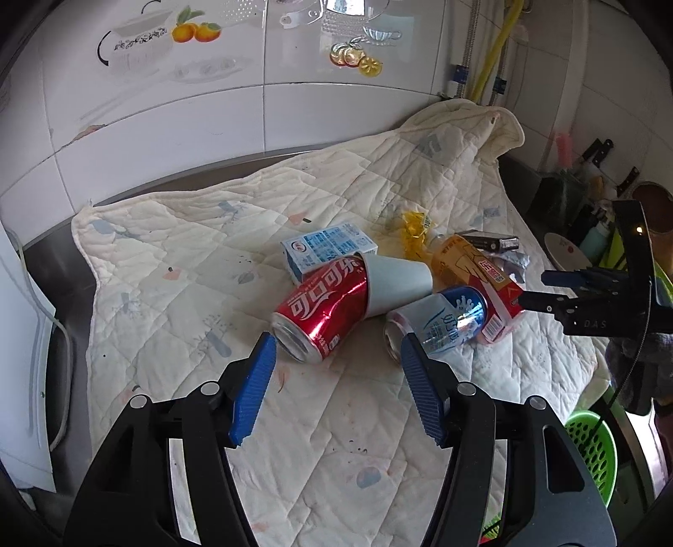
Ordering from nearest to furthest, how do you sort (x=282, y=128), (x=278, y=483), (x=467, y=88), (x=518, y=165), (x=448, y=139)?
(x=278, y=483)
(x=282, y=128)
(x=448, y=139)
(x=467, y=88)
(x=518, y=165)

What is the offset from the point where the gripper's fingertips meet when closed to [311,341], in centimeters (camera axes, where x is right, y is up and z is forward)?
(-2.3, -2.4, 8.0)

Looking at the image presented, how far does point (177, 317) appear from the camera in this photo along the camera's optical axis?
0.879 feet

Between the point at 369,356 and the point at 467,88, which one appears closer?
the point at 369,356

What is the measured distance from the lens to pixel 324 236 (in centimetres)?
33.2

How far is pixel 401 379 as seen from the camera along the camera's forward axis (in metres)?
0.246

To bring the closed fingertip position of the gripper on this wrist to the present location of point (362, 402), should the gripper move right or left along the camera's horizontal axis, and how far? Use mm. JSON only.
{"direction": "right", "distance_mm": 23}

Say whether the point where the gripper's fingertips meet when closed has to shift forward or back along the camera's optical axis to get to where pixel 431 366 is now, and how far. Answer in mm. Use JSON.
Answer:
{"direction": "back", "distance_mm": 41}

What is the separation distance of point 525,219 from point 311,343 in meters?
0.653

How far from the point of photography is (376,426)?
21.0 cm

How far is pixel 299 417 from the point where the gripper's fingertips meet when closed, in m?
0.133

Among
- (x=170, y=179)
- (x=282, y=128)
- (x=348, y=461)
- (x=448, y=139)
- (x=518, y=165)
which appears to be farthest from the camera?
(x=518, y=165)

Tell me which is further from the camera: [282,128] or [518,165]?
[518,165]

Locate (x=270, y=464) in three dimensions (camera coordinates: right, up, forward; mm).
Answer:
(-60, -168, 174)

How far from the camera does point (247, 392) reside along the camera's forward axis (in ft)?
0.257

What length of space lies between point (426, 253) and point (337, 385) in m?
0.211

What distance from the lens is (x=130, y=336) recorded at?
0.234 metres

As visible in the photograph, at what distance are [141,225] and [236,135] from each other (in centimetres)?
18.6

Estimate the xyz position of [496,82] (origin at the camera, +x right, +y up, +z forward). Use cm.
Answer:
(36.9, 44.3, 39.7)

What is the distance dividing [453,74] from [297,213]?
0.436 metres

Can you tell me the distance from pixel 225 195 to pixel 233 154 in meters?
0.070

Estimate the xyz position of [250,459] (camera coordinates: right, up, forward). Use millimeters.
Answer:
(-78, -165, 175)

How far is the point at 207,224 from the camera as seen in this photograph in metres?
0.343

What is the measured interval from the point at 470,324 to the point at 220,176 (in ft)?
1.188

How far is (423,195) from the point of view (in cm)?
40.1

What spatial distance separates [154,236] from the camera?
0.304 meters

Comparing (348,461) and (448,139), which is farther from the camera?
(448,139)
